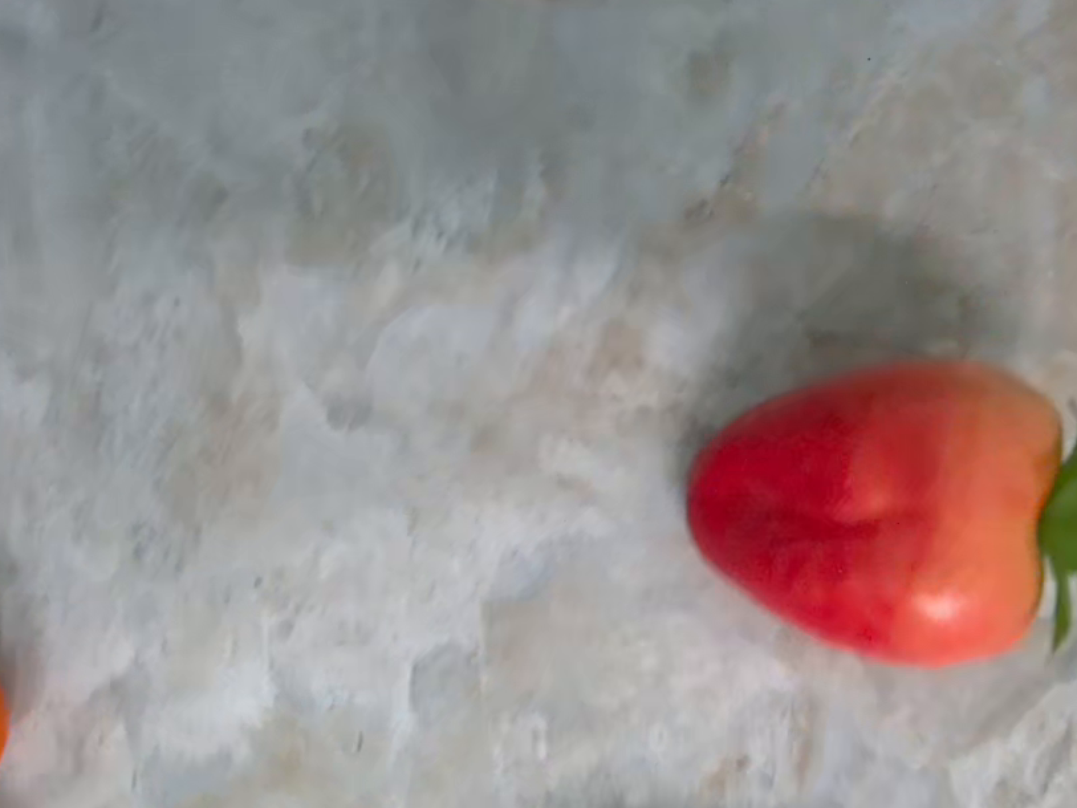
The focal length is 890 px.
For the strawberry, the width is 0.074m.
